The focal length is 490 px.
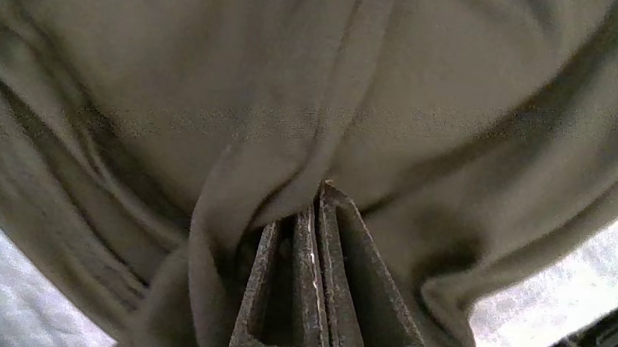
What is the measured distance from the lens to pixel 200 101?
13.1 cm

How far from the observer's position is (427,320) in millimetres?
156

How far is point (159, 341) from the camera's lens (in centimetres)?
13.5

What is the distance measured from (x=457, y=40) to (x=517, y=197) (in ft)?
0.157

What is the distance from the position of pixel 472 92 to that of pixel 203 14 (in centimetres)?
7.4

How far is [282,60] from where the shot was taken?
0.401 ft

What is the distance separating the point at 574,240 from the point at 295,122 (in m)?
0.098

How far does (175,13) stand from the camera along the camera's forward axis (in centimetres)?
12.2

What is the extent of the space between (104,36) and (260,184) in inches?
2.13

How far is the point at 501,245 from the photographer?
5.85 inches

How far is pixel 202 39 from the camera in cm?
12.6

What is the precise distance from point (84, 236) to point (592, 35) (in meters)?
0.147

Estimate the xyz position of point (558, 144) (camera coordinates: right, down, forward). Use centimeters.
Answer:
(6.9, -0.8, 14.2)

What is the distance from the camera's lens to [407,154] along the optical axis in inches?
5.50

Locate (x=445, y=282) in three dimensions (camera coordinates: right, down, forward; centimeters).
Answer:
(4.2, 3.4, 15.1)

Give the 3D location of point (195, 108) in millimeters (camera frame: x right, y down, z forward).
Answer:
(-31, -17, 131)

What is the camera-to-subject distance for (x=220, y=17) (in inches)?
4.89

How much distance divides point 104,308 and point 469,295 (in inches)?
4.45
